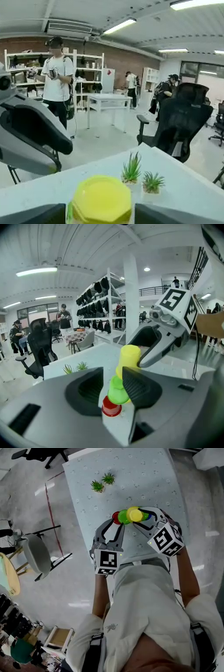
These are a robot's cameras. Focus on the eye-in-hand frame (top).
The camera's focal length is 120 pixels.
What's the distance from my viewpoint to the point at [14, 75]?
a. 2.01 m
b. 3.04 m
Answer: b
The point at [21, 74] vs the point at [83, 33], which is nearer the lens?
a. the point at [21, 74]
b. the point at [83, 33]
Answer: a
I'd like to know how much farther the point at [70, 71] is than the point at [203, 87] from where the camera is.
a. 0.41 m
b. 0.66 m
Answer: b
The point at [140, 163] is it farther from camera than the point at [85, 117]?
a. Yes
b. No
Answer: b
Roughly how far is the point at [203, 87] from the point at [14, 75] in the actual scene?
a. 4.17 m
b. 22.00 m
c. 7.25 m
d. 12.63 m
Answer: a
